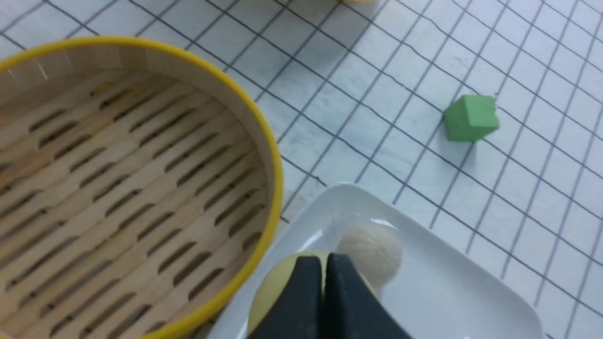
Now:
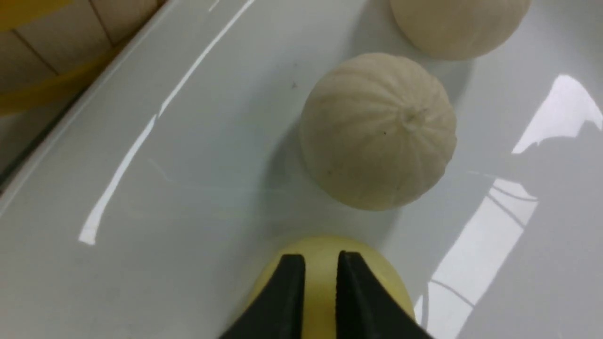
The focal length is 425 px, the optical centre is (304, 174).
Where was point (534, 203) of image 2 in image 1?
out of view
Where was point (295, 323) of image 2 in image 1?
on the gripper
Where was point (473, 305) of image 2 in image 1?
out of view
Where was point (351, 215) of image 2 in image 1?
out of view
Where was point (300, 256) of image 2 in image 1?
on the gripper
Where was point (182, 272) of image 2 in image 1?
out of view
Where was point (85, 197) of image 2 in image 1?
out of view
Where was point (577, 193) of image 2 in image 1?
out of view
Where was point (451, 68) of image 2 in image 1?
[374, 293]
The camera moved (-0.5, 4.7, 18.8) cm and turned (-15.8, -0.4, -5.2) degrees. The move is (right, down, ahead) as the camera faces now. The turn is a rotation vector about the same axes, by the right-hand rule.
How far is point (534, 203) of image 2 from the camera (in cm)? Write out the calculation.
Match in image 1: out of view, so can't triangulate
Depth by eye ≈ 18.2 cm
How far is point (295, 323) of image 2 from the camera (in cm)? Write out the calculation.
Match in image 1: it moves with the camera, so can't triangulate
Depth by eye ≈ 9.4 cm
